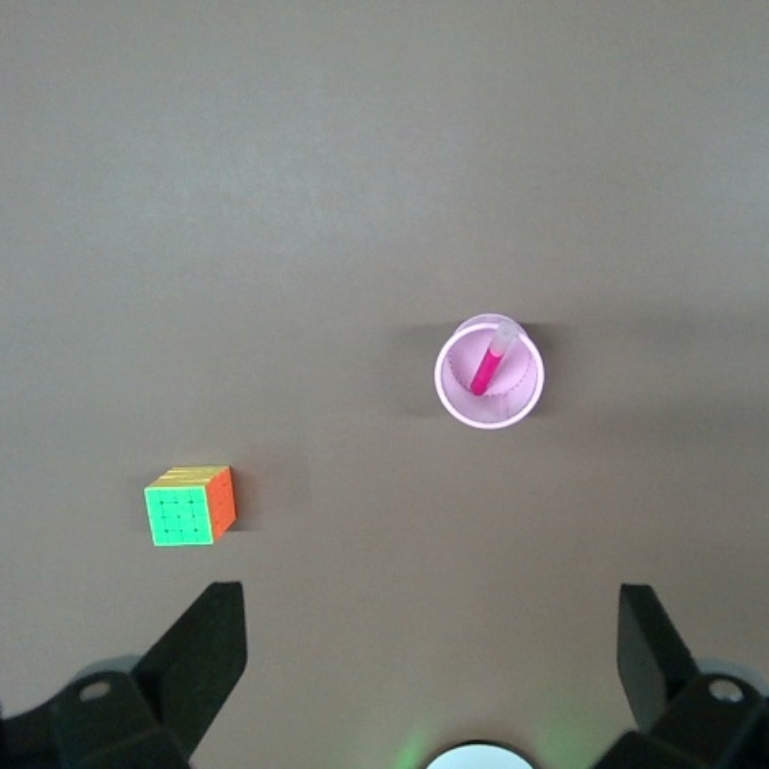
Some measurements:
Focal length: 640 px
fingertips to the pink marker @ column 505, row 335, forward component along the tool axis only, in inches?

14.0

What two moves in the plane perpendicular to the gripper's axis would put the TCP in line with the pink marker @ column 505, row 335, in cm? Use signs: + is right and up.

3.7, 6.9

